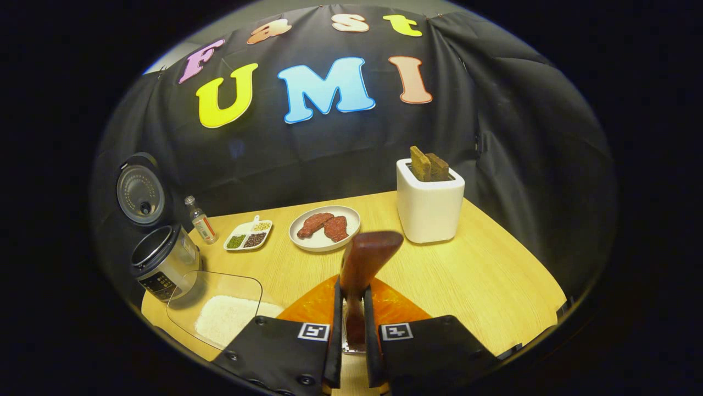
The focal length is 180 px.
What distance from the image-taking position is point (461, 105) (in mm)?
587

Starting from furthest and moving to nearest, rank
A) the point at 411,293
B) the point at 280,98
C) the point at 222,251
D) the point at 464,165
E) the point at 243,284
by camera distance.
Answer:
the point at 464,165 → the point at 280,98 → the point at 222,251 → the point at 243,284 → the point at 411,293

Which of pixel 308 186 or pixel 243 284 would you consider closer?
pixel 243 284

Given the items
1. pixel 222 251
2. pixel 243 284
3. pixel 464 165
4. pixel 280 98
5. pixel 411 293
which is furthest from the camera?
pixel 464 165

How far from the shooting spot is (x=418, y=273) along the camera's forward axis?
0.300 meters

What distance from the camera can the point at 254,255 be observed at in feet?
1.348

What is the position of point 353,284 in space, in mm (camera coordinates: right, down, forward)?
(1, 61, 103)

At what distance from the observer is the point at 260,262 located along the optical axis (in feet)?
1.255

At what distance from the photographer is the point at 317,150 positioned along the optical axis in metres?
0.649

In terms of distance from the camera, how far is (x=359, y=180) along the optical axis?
28.16 inches

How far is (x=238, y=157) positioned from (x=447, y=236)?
0.803m

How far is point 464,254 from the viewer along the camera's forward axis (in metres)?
0.310

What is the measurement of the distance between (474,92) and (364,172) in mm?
745

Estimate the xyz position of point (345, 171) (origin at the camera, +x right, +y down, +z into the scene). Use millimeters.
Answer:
(-27, -135, 694)

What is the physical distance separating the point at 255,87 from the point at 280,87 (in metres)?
0.118

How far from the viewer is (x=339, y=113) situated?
1.941 ft

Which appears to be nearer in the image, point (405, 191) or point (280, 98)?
point (405, 191)

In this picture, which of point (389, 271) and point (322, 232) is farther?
point (322, 232)

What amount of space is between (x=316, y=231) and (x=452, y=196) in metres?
0.364

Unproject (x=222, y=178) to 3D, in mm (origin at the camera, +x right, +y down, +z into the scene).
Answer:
(-587, -116, 633)

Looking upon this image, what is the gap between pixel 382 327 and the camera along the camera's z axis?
65 millimetres

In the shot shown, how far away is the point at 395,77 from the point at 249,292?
0.932 meters

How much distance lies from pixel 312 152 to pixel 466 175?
70.2 cm
